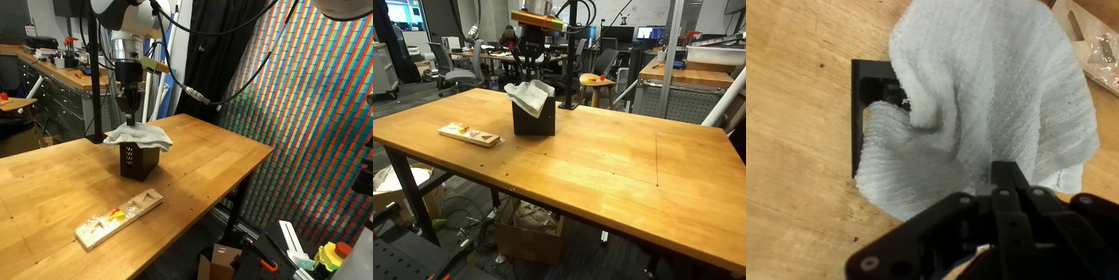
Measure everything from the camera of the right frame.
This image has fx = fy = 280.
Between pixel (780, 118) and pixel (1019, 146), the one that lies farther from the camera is pixel (780, 118).
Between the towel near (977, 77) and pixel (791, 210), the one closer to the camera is the towel near (977, 77).
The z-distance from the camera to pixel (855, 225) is 34 centimetres.
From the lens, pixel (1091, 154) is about 18 centimetres away.
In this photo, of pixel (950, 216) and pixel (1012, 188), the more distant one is pixel (1012, 188).
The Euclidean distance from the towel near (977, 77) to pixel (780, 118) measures 23 centimetres.
